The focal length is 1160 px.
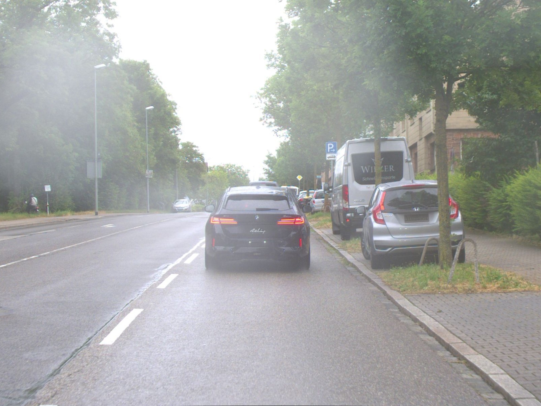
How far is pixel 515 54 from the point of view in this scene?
1654cm

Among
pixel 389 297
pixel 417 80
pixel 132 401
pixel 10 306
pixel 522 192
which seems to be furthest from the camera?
pixel 522 192

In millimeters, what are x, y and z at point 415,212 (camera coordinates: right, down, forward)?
(2500, 172, 20038)

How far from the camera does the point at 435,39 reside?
16.8 m

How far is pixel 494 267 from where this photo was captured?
1898cm

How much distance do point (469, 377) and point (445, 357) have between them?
110 centimetres

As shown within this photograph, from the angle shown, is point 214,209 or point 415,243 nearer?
point 415,243

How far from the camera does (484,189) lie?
3102 cm

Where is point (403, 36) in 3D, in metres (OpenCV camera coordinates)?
(1.95, -2.41, 16.89)

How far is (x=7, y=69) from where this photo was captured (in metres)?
64.3

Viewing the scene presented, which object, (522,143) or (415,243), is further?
(522,143)

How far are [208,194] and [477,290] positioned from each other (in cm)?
580

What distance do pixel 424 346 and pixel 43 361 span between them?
141 inches

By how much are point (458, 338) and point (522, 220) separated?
56.6 ft

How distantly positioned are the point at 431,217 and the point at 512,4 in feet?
13.4

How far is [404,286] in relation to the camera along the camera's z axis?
1686 cm

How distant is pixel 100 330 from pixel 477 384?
4.59 meters

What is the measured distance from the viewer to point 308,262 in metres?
19.8

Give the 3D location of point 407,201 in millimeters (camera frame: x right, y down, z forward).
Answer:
(2399, -23, 20293)

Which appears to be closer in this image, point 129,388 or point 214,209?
point 129,388

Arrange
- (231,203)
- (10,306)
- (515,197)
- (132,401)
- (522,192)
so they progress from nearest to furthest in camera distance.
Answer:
(132,401)
(10,306)
(231,203)
(522,192)
(515,197)

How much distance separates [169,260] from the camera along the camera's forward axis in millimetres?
23202

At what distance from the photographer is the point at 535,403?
8162mm
